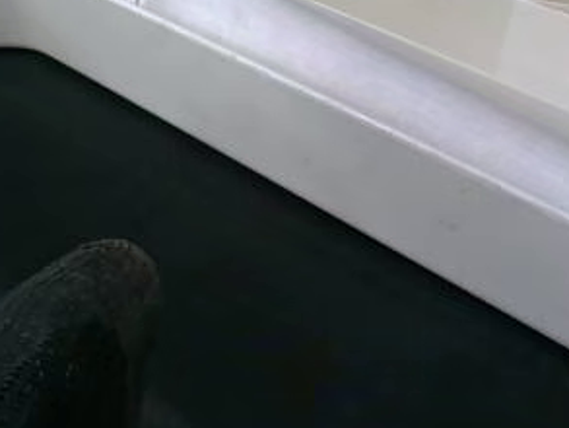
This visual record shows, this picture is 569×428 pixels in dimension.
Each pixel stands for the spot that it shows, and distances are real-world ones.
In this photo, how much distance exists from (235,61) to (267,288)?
0.205ft

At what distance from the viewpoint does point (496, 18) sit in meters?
0.289

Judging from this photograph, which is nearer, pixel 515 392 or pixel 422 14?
pixel 515 392

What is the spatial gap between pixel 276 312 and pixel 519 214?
0.202 feet

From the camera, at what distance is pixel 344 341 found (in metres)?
0.189

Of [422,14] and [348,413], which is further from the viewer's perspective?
[422,14]

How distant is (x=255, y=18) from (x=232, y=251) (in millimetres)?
69

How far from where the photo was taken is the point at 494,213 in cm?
18.3

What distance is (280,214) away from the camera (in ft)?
0.735

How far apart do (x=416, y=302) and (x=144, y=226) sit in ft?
0.242

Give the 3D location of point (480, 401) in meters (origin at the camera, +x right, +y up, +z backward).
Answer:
(0.044, -0.042, -0.179)

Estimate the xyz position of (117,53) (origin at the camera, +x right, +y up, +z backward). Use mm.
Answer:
(-52, 50, -247)

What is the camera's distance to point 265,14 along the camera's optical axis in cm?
23.0

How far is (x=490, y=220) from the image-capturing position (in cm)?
18.4

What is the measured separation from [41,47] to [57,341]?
0.220 m

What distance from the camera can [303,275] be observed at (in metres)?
0.206

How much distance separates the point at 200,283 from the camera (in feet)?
0.654

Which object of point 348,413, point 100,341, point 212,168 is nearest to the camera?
point 100,341

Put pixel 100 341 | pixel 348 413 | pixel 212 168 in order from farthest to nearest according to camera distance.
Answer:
pixel 212 168
pixel 348 413
pixel 100 341

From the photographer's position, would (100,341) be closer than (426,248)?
Yes

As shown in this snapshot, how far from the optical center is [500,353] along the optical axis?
0.191m

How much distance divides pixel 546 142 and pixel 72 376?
0.499 ft

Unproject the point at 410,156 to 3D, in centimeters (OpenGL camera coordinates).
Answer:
(3.0, 1.4, -19.1)
